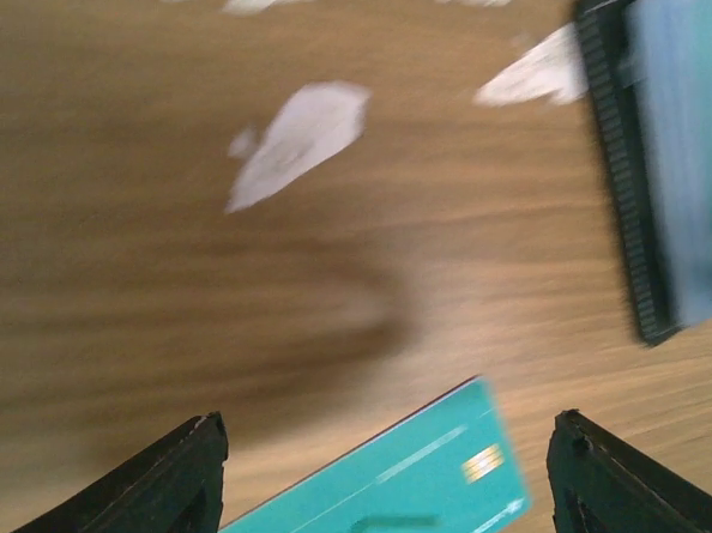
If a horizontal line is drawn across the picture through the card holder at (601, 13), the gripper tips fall below it.
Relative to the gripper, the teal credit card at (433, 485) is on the right.
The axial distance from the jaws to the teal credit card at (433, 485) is 2.5 cm.
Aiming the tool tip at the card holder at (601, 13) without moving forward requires 5.4 cm right and 8.1 cm up.
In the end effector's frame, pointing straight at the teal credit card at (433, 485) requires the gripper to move down.
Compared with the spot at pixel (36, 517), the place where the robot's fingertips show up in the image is higher.
